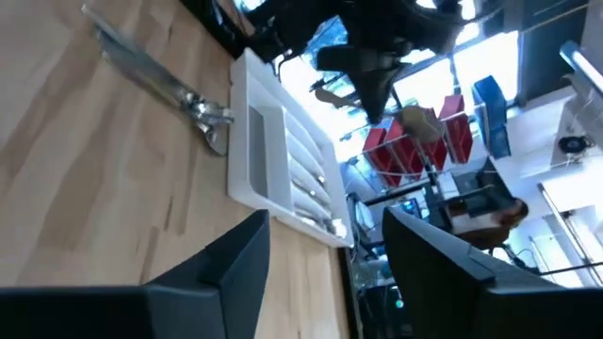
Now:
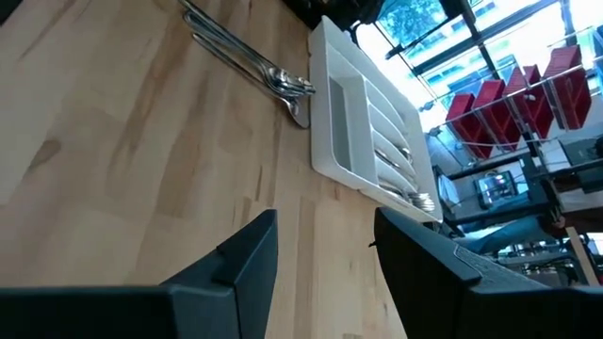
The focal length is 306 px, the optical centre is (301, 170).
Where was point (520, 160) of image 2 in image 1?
[423, 188]
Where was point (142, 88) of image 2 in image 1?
[33, 107]
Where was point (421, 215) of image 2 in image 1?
[334, 240]
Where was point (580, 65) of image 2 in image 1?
[464, 111]
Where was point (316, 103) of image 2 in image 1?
[234, 130]
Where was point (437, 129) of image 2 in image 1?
[355, 158]
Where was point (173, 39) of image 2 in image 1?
[78, 56]
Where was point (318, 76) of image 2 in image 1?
[239, 105]
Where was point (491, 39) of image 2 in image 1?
[399, 82]
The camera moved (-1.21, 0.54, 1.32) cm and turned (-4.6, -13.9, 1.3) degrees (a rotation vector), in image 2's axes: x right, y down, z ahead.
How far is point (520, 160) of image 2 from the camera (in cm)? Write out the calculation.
Match in image 1: (423, 188)
Lens distortion: small
Without the rotation = (423, 188) rotated by (4.6, 13.9, -1.3) degrees = (520, 160)
Disparity in x = 520 - 520 = 0 px, too small to triangulate
Depth by eye: about 278.5 cm
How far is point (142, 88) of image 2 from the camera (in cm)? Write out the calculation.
Match in image 1: (33, 107)
Lens distortion: small
Without the rotation = (33, 107) rotated by (4.6, 13.9, -1.3) degrees = (138, 97)
Disparity in y = 97 - 88 = 9 px, too small to triangulate
Depth by eye: about 28.7 cm
